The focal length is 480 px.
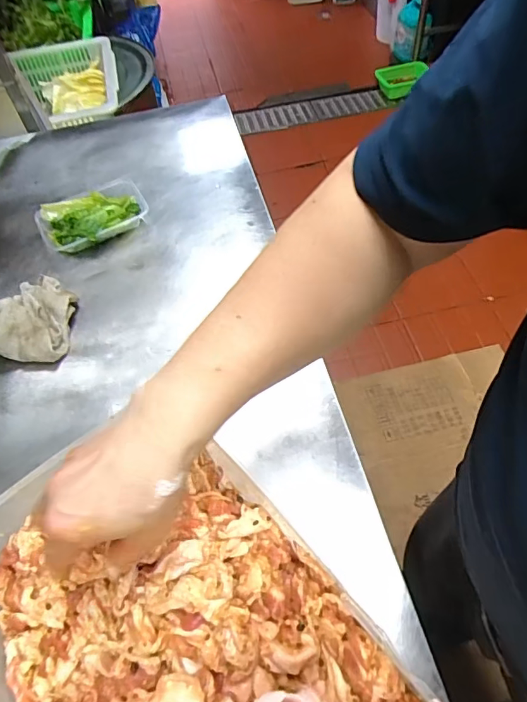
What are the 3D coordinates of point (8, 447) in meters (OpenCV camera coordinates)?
(-0.298, 0.113, 0.559)

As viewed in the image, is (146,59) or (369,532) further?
(146,59)

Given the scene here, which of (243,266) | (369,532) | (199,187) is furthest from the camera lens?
(199,187)

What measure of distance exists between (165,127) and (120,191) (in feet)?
0.723

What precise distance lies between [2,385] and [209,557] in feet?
1.250

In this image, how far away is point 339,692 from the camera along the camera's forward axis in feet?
1.136

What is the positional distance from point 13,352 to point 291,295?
0.446 metres

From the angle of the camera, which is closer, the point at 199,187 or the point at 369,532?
the point at 369,532

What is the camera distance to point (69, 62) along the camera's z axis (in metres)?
1.201

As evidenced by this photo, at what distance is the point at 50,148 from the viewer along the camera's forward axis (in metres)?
0.936

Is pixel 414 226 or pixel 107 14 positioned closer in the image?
pixel 414 226

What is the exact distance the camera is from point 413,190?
0.893 feet

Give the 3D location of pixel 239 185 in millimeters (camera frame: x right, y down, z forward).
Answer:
(-39, -274, 789)

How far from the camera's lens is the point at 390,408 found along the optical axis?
1411mm

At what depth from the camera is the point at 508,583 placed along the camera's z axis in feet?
0.871

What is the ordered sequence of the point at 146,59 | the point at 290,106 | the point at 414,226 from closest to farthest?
the point at 414,226
the point at 146,59
the point at 290,106

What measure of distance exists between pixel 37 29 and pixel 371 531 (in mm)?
1513

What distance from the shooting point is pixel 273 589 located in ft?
1.301

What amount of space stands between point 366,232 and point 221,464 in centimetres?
26.8

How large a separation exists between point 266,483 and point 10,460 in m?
0.297

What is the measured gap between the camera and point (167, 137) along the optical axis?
2.904ft

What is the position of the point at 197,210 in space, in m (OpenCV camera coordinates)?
(-0.103, -0.219, 0.744)

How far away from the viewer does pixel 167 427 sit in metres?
0.306
